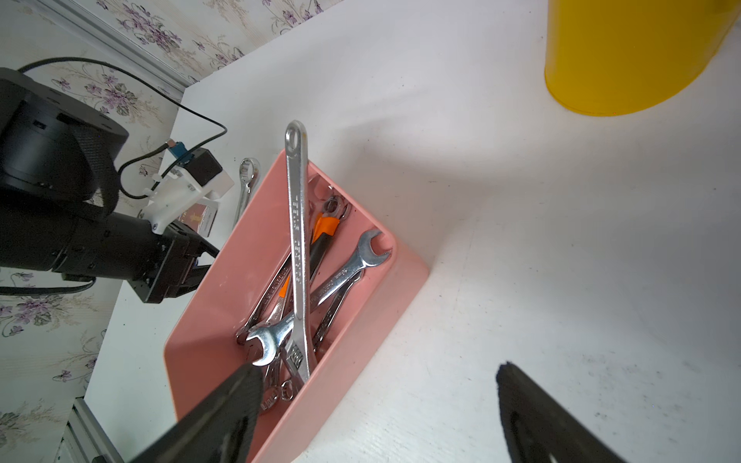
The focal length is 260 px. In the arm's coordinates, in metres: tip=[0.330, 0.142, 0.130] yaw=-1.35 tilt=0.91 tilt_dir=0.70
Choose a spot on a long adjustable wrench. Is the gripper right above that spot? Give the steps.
Long adjustable wrench: at (298, 248)
Going straight down, the gripper lands at: (456, 349)
Offset right in the image ~ -0.113 m
Offset up in the image ~ 0.076 m
Image right, in the arm's axes = (cos(yaw), sin(yaw)) = (cos(-1.35), sin(-1.35)) = (0.219, -0.976)
Image up, in the arm's axes = (-sin(yaw), cos(yaw)) = (0.976, 0.219)
Move = offset right * image right + offset up * image up = -0.113 * (0.219, -0.976) + 0.076 * (0.976, 0.219) = (0.049, 0.127) m
Goal = tip + move = (0.330, 0.142) + (0.049, 0.127) = (0.379, 0.269) m
Length of the move = sqrt(0.049**2 + 0.127**2) = 0.136 m
Lined up (within 0.02 m)? 0.136 >= 0.02, so no
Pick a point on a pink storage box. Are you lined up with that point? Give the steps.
Pink storage box: at (224, 257)
Going straight down, the gripper lands at: (456, 349)
Offset right in the image ~ -0.214 m
Offset up in the image ~ 0.078 m
Image right, in the arm's axes = (cos(yaw), sin(yaw)) = (cos(-1.35), sin(-1.35)) = (0.219, -0.976)
Image up, in the arm's axes = (-sin(yaw), cos(yaw)) = (0.976, 0.219)
Move = offset right * image right + offset up * image up = -0.214 * (0.219, -0.976) + 0.078 * (0.976, 0.219) = (0.029, 0.226) m
Goal = tip + move = (0.330, 0.142) + (0.029, 0.226) = (0.359, 0.368) m
Length of the move = sqrt(0.029**2 + 0.226**2) = 0.228 m
Lined up (within 0.02 m)? 0.228 >= 0.02, so no
